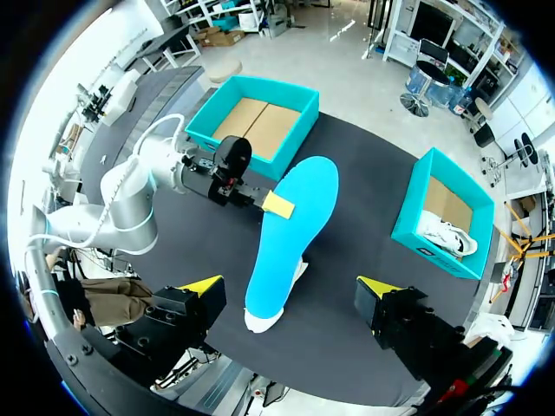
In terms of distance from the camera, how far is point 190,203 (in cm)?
60.8

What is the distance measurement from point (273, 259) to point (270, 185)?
14.92 inches

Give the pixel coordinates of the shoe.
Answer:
(258,321)

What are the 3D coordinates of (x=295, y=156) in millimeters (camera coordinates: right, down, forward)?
(14, -191, 591)

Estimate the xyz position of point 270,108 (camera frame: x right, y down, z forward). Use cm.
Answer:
(-8.1, -41.7, 63.9)

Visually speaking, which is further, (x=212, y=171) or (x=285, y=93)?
(x=285, y=93)

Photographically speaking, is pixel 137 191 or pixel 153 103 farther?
pixel 153 103

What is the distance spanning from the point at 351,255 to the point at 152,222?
521 millimetres

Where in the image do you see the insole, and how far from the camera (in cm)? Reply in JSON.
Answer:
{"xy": [295, 221], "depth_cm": 24.7}

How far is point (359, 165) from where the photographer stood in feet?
1.848

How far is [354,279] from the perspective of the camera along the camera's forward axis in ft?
1.653

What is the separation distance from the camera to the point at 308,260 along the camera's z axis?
0.529 metres

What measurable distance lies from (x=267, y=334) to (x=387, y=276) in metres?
0.428

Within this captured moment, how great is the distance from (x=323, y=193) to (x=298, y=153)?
0.379m

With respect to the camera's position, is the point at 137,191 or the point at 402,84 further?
the point at 402,84

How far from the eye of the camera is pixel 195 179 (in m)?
0.247

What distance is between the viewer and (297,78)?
5.389 feet

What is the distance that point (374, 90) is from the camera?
151.8cm

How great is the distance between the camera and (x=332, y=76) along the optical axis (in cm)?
160.3
